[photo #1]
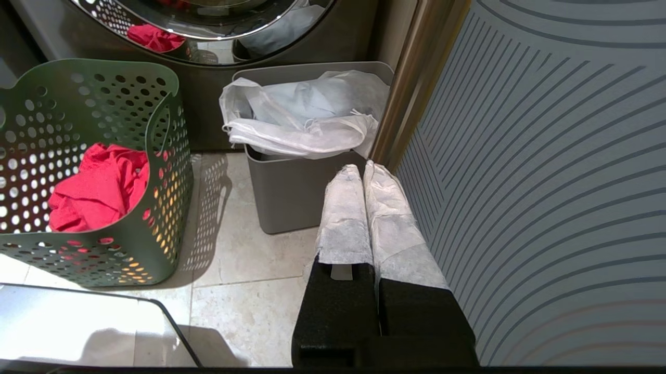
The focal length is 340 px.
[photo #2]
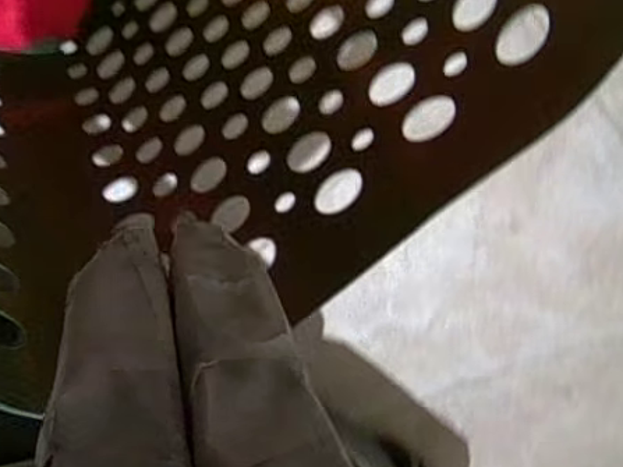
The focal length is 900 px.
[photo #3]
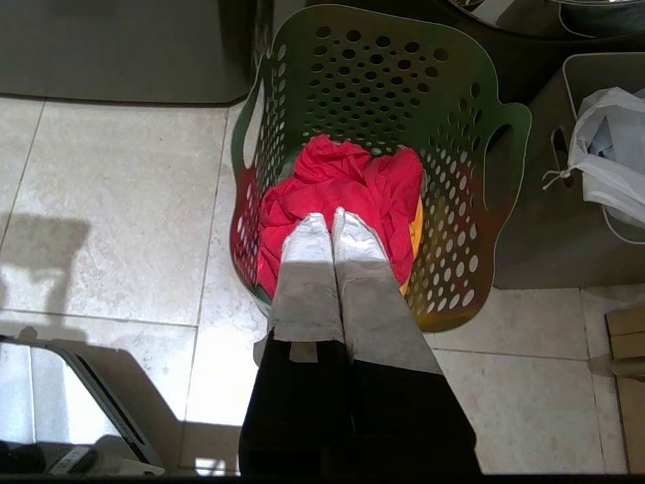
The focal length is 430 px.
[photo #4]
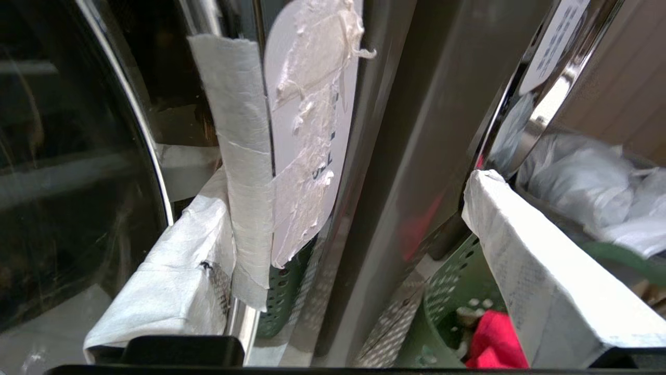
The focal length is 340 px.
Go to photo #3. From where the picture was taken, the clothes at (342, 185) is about 22.3 inches away.
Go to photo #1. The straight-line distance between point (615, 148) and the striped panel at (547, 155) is 2.0 inches.
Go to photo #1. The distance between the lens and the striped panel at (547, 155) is 10.0 inches.
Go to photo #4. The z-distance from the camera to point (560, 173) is 24.7 inches.
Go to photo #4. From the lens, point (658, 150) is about 24.4 inches away.
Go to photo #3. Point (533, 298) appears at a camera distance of 30.8 inches.
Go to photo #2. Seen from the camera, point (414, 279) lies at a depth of 29.5 inches.
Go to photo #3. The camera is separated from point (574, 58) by 22.2 inches.
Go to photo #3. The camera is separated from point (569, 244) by 22.3 inches.
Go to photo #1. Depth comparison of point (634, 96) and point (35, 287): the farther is point (35, 287).
